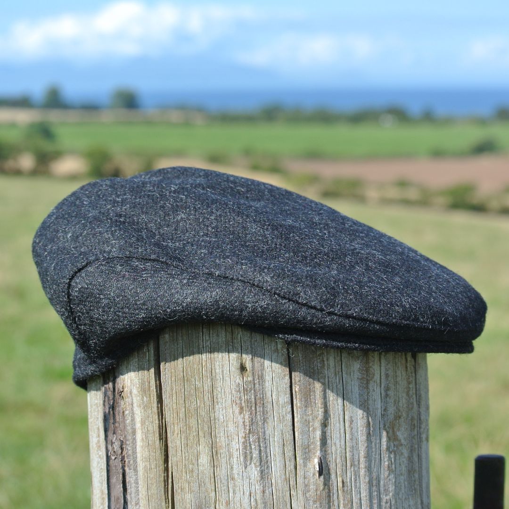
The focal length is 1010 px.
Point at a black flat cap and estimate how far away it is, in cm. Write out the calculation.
Position in the image: (237, 271)
Endpoints: (32, 246), (481, 298)
Span in pixels = √((481 − 32)² + (298 − 246)²) = 452 px
Real span ≈ 27.0 cm
Distance from the camera = focal length × real span ÷ span in pixels = 1010 × 27.0 ÷ 452 = 60.3 cm
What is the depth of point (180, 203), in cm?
63.1
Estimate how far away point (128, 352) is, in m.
0.618
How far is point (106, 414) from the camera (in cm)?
64.7
